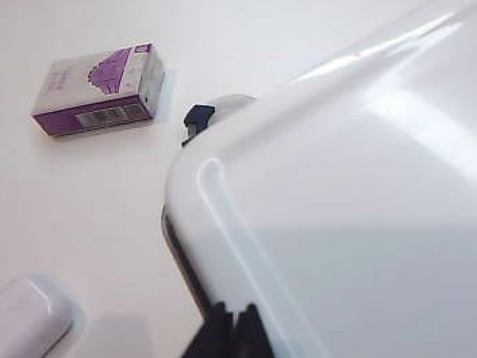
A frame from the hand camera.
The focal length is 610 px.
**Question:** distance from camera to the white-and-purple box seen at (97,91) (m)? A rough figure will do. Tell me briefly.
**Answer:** The depth of the white-and-purple box seen at (97,91) is 0.40 m.

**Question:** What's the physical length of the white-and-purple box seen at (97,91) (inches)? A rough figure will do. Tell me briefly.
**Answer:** Lengthwise, the white-and-purple box seen at (97,91) comes in at around 3 in.

